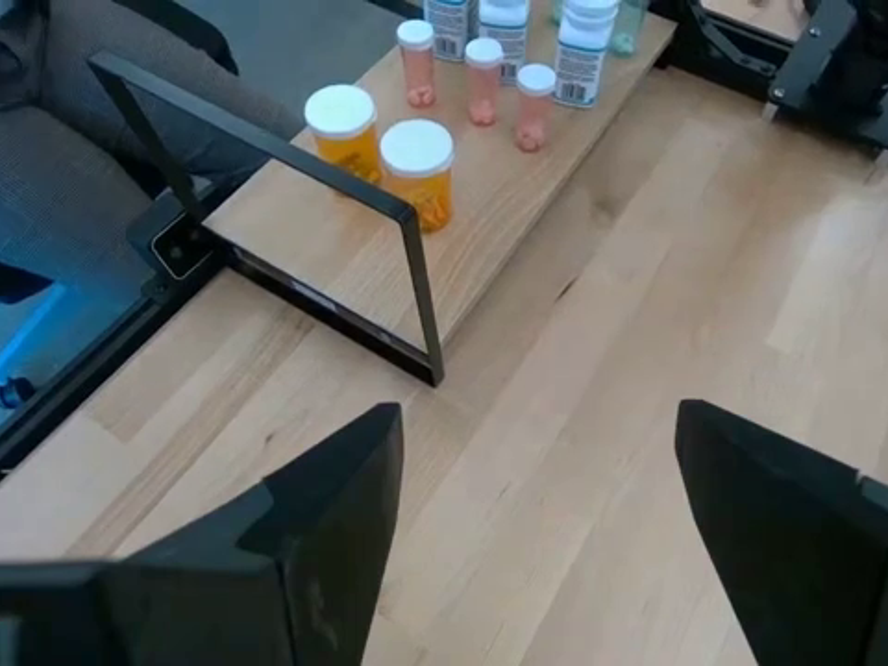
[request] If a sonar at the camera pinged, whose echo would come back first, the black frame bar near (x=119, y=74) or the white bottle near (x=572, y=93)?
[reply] The black frame bar.
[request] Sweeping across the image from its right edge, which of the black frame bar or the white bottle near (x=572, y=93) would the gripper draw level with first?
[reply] The white bottle.
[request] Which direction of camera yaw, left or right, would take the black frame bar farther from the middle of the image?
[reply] Right.
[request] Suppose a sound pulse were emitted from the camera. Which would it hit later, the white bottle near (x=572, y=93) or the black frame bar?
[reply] The white bottle.
